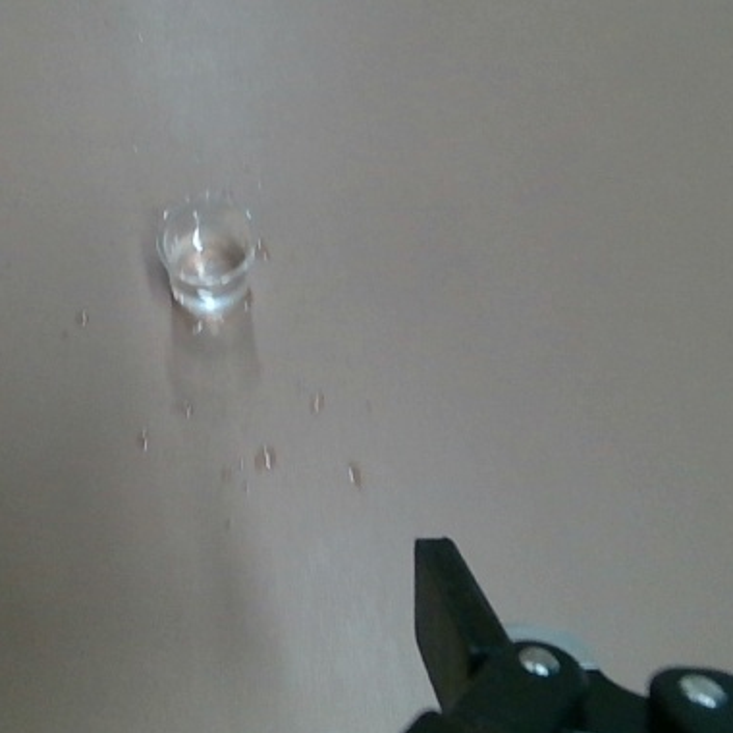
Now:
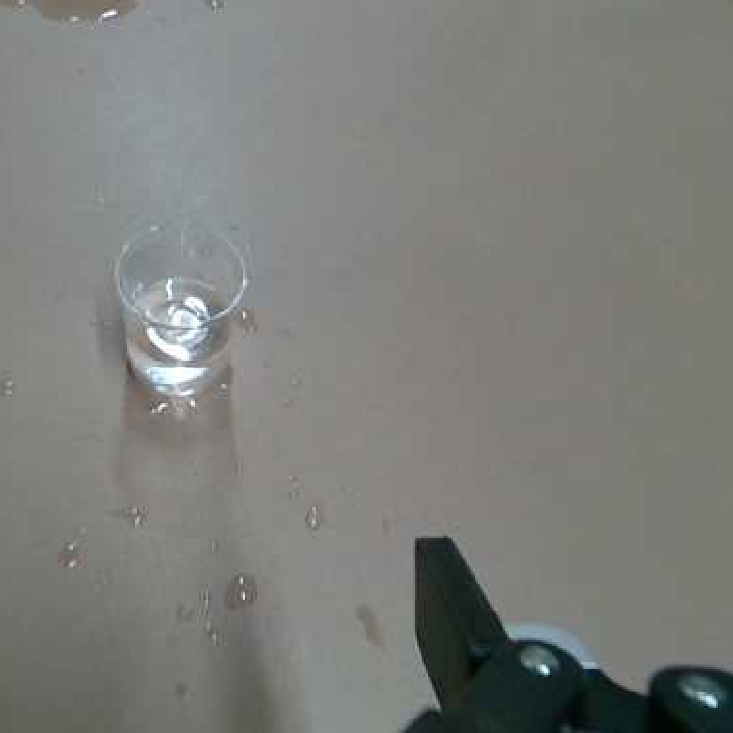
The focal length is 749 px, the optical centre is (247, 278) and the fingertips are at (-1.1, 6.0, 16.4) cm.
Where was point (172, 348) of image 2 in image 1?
[204, 285]
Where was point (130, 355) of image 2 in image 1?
[172, 290]
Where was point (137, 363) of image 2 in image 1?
[178, 297]
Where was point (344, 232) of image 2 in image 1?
[341, 167]
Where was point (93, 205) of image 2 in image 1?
[130, 155]
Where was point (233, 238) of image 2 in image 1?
[246, 180]
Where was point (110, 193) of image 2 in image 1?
[144, 143]
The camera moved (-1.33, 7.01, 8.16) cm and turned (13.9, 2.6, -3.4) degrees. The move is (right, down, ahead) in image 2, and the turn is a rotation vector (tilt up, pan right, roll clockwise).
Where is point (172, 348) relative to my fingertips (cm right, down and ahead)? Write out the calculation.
Same point in image 1: (204, 285)
Lens distortion: small
Corrected for the turn = (204, 285) rotated by (-13.9, -2.6, 3.4) degrees = (162, 467)
Shift in y = 467 - 348 = 119 px
Pixels from centre = 467 - 278 = 189 px
Depth = (focal length * move down - pixels from centre * move ahead) / shift = (749 * 7.01 - 189 * 8.16) / 119 = (5250.49 - 1542.24) / 119 = 3708.25 / 119 = 31.2 cm
Right of the camera = (x - centre x) * depth / focal length = (172 - 247) * 31.2 / 749 = -3.1 cm
Down from the camera = (y - centre y) * depth / focal length = (348 - 278) * 31.2 / 749 = 2.9 cm
Offset = (right, down, depth) - fingertips = (-3.1, 2.9, 31.2) - (-1.1, 6.0, 16.4) = (-2.0, -3.1, 14.8) cm
Would closing now pinch that exact spot? no
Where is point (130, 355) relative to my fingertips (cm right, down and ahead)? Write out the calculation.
Same point in image 1: (172, 290)
Lens distortion: small
Corrected for the turn = (172, 290) rotated by (-13.9, -2.6, 3.4) degrees = (128, 471)
Shift in y = 471 - 355 = 116 px
Pixels from centre = 471 - 278 = 193 px
Depth = (focal length * move down - pixels from centre * move ahead) / shift = (749 * 7.01 - 193 * 8.16) / 116 = (5250.49 - 1574.88) / 116 = 3675.61 / 116 = 31.7 cm
Right of the camera = (x - centre x) * depth / focal length = (130 - 247) * 31.7 / 749 = -5.0 cm
Down from the camera = (y - centre y) * depth / focal length = (355 - 278) * 31.7 / 749 = 3.3 cm
Offset = (right, down, depth) - fingertips = (-5.0, 3.3, 31.7) - (-1.1, 6.0, 16.4) = (-3.9, -2.7, 15.3) cm
Would closing now pinch that exact spot? no
